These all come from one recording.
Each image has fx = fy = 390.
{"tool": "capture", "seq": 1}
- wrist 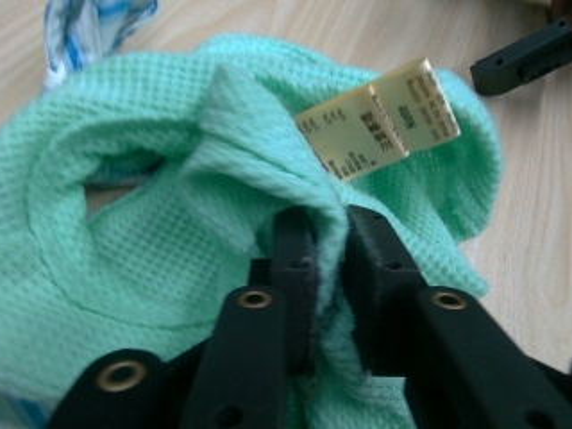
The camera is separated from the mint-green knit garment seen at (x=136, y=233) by 10.9 cm.
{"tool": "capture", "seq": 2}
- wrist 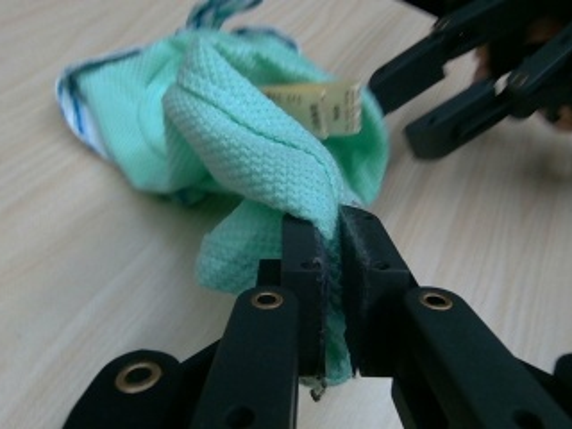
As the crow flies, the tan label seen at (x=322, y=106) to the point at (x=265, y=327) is 7.8 cm.
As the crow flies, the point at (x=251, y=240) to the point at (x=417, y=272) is 11.2 cm.
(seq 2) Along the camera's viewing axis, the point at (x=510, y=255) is 21.6 cm out.
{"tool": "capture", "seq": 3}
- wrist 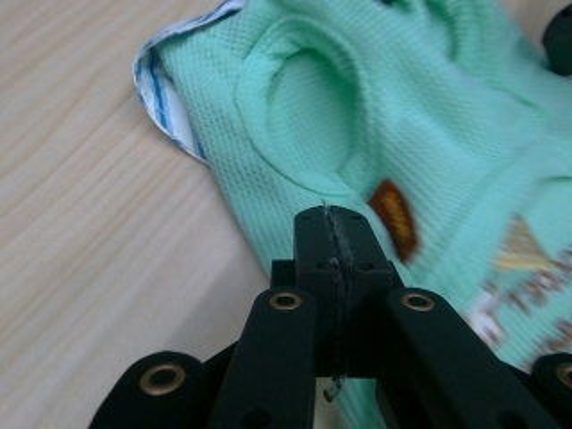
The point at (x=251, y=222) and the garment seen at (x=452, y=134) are 7.9 cm apart.
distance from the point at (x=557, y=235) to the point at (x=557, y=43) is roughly 7.5 cm
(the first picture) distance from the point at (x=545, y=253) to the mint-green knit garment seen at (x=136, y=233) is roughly 15.6 cm
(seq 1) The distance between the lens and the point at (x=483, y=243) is 15.2 cm.
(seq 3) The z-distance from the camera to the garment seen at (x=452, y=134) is 13.9 cm.
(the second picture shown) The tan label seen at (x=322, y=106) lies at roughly 12.0 cm from the camera.
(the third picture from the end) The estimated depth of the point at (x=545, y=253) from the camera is 15.6 cm.
